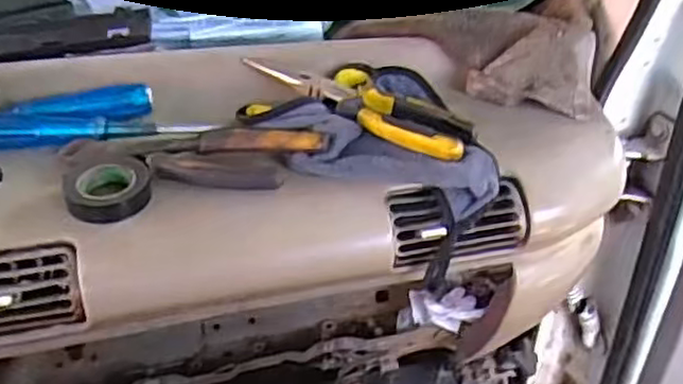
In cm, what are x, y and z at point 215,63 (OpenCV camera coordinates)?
(-10.4, -10.6, 59.6)

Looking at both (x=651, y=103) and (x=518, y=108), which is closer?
(x=518, y=108)

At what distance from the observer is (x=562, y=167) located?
1.852 ft

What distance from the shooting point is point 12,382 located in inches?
23.03

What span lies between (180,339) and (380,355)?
20.1 cm

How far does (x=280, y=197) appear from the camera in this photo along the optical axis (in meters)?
0.515

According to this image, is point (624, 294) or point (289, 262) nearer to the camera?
point (289, 262)

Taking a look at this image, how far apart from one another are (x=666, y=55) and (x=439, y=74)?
254mm

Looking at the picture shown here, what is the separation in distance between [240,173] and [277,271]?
74 mm

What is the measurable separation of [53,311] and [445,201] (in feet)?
0.921

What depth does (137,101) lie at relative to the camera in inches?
22.39

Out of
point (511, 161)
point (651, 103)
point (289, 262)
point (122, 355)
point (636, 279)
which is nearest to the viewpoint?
point (289, 262)

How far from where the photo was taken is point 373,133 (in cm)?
54.5

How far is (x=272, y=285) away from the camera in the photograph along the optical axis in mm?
515

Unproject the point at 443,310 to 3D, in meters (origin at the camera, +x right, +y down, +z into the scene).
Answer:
(0.094, 0.108, 0.661)

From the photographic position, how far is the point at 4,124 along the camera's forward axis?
21.48 inches

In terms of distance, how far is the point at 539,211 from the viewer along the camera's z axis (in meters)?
0.562

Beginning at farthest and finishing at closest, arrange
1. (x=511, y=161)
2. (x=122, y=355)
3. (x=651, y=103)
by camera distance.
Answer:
1. (x=651, y=103)
2. (x=122, y=355)
3. (x=511, y=161)

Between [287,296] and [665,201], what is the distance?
431 mm

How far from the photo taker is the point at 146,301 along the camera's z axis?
490 millimetres

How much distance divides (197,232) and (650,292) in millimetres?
537

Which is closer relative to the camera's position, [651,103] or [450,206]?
[450,206]

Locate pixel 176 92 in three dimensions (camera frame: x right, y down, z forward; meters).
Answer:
(-0.137, -0.083, 0.602)
